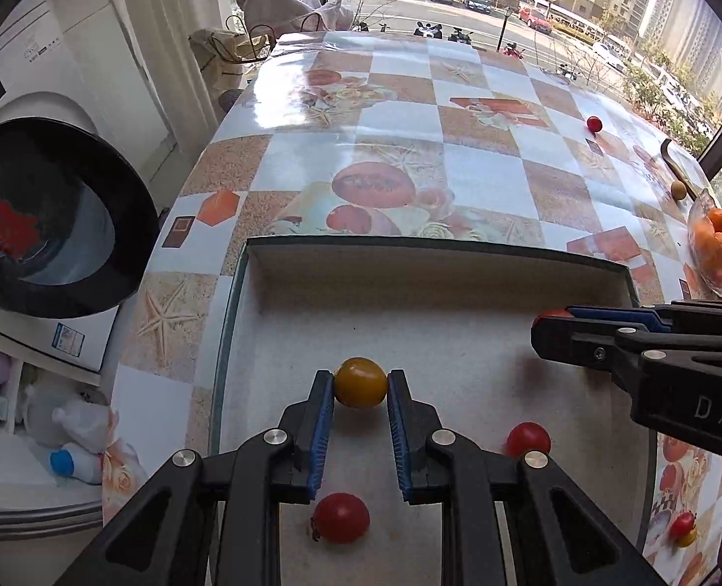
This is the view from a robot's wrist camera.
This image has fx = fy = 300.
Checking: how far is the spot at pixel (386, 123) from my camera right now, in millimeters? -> about 217 millimeters
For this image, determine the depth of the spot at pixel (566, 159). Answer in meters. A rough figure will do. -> about 0.21 meters
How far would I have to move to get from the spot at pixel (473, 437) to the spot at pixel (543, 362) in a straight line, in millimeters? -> about 56 millimeters
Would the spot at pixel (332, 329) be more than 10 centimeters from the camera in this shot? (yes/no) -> yes
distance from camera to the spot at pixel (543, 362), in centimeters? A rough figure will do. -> about 14 centimeters
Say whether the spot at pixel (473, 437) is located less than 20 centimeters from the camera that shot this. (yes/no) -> yes
